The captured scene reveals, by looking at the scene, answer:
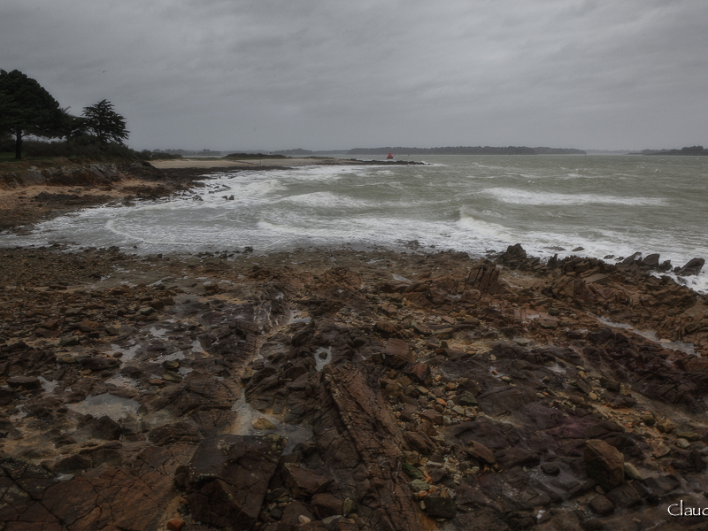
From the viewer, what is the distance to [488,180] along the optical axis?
44.0 m

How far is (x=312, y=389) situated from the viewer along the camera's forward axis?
208 inches

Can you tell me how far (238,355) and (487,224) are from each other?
50.6 feet

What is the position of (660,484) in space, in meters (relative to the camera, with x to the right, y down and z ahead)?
(3.08, 2.20, 3.96)

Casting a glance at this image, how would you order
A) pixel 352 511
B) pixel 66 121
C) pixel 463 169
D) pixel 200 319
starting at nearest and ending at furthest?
pixel 352 511 → pixel 200 319 → pixel 66 121 → pixel 463 169

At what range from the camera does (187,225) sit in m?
19.0

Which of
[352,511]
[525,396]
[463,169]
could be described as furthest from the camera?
[463,169]

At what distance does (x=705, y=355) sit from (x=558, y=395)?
3.92m

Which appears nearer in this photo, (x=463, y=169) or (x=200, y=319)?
(x=200, y=319)

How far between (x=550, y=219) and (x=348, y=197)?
554 inches

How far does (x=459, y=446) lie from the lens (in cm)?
455

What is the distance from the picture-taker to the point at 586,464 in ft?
13.4

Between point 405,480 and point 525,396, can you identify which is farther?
point 525,396

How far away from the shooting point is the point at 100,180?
102ft

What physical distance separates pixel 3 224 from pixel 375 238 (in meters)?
16.1

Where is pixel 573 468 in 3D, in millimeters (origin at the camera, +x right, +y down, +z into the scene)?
(2323, 2144, 4179)

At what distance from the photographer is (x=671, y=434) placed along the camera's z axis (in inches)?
196

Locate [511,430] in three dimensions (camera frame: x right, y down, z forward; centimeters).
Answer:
(190, 198, 477)

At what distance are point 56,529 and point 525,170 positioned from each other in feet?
229

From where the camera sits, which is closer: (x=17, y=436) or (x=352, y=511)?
(x=352, y=511)

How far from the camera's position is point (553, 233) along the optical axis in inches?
690

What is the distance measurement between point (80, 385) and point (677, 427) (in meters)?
7.96

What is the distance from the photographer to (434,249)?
1517 cm
